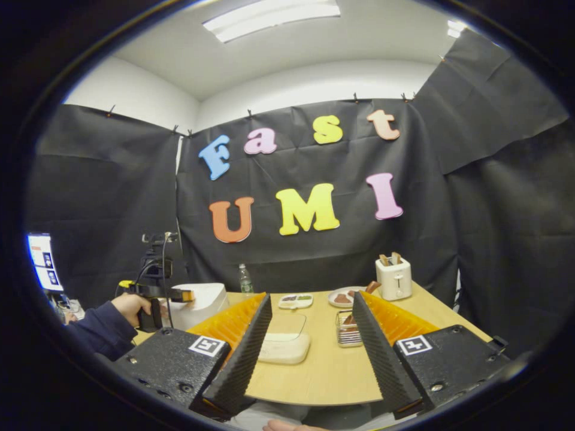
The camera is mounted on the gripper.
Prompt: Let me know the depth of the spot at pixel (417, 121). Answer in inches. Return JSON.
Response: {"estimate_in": 38.7}

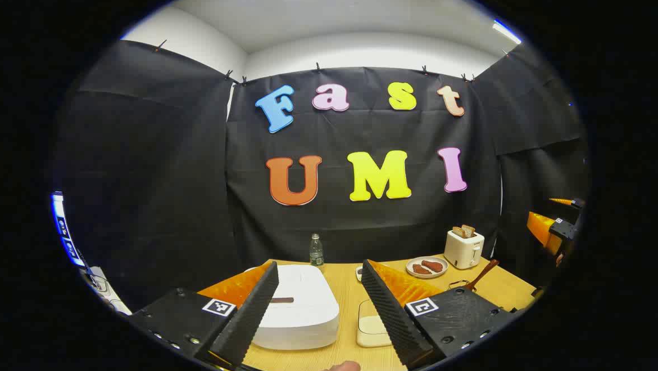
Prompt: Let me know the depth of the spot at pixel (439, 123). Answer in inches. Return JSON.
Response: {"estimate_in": 33.3}

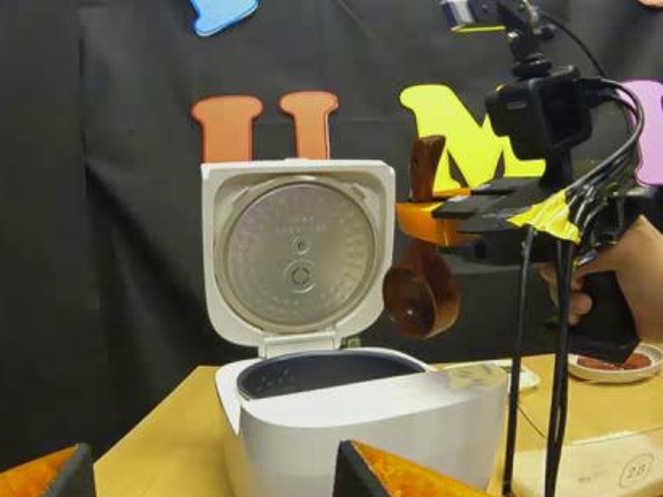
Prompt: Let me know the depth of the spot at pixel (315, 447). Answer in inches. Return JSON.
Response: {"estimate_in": 12.7}

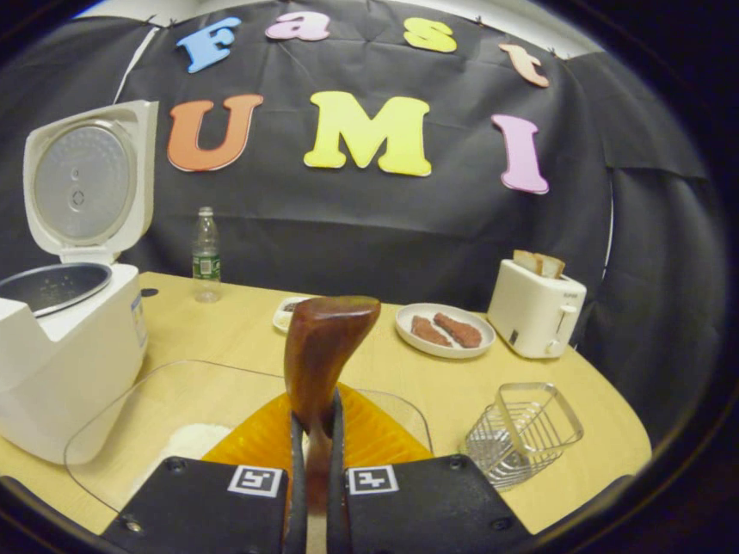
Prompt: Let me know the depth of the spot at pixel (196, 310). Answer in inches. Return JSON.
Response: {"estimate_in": 18.9}

